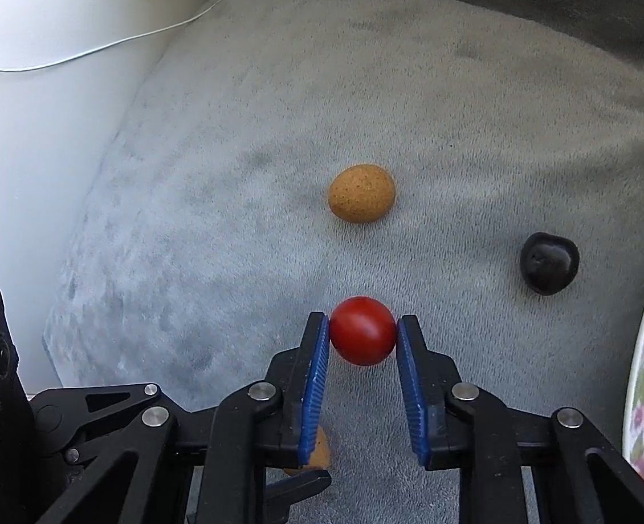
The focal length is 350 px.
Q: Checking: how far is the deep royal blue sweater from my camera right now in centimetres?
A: not in the image
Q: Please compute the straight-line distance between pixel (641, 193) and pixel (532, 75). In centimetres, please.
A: 7.9 centimeters
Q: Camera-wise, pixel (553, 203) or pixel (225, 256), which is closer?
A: pixel (553, 203)
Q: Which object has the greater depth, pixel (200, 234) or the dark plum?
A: pixel (200, 234)
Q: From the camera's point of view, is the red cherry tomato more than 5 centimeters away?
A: yes
